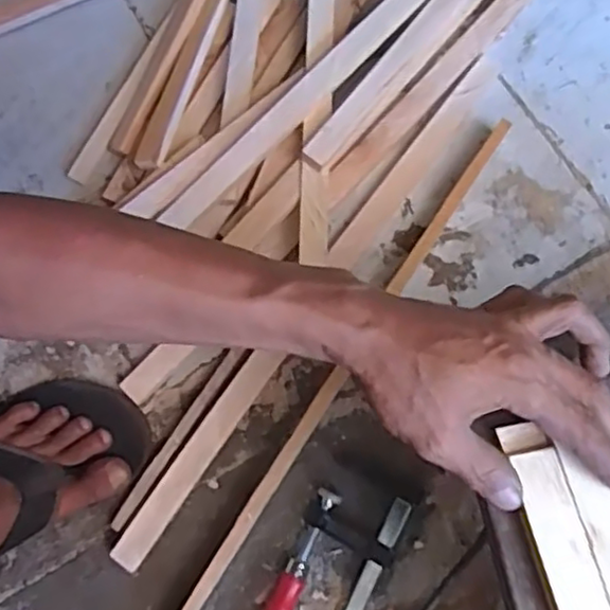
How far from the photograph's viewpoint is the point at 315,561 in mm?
606

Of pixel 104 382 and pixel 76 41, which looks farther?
pixel 76 41

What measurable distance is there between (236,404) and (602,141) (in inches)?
17.70

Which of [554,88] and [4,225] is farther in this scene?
[554,88]

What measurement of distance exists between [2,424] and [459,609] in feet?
1.344

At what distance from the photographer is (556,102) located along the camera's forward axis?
726 mm

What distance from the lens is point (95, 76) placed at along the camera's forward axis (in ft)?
2.379

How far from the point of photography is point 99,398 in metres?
0.610

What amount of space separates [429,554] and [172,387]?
264mm

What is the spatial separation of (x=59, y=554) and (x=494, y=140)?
55.1 centimetres

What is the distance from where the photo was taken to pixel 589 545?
372 millimetres

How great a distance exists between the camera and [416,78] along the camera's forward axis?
0.703 meters

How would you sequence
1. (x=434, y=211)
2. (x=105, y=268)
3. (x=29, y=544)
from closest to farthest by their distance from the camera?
(x=105, y=268), (x=29, y=544), (x=434, y=211)

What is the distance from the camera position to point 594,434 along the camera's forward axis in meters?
0.359

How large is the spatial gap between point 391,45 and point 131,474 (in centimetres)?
47.4

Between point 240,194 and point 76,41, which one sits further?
point 76,41

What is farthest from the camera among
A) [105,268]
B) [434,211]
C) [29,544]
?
[434,211]

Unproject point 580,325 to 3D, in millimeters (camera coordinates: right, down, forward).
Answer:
(149, 10, 391)

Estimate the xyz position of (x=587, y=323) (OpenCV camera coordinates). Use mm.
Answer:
(152, 9, 391)

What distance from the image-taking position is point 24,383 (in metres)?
0.623

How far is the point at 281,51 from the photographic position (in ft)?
2.334

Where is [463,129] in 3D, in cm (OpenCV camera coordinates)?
(15.8, -17.7, 70.4)

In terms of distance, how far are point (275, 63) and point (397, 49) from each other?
0.124 metres
